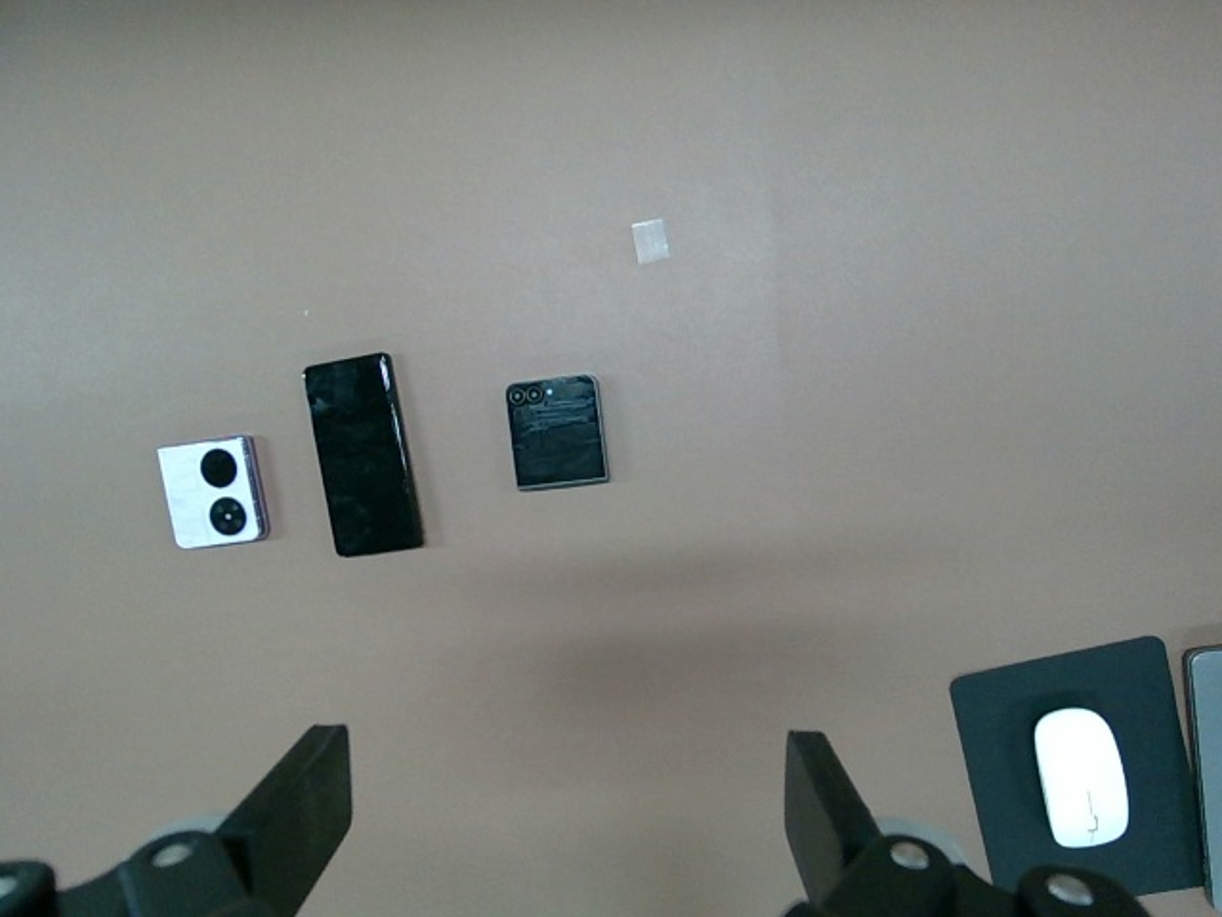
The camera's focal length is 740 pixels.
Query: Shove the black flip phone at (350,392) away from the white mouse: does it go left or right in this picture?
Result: left
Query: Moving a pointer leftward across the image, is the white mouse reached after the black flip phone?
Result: no
